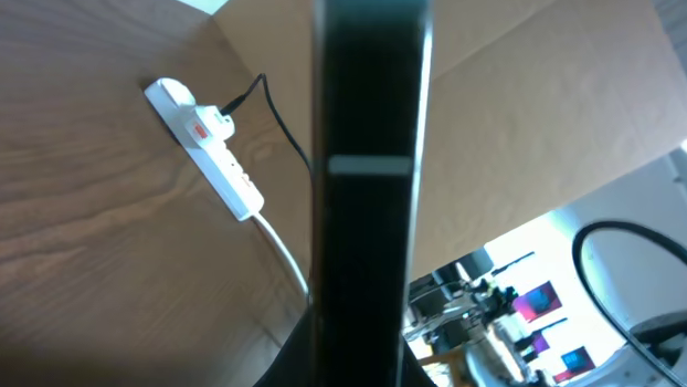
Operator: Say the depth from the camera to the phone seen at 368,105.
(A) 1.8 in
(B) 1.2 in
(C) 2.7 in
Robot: (A) 1.8 in
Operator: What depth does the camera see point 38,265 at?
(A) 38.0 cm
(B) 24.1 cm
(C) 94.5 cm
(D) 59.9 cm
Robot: (B) 24.1 cm
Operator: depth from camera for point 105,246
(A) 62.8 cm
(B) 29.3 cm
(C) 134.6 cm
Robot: (B) 29.3 cm
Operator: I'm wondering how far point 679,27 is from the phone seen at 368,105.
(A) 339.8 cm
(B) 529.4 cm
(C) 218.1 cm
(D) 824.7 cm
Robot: (A) 339.8 cm
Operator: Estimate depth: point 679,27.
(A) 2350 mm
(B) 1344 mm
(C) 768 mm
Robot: (A) 2350 mm
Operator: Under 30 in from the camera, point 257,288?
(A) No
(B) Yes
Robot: (B) Yes
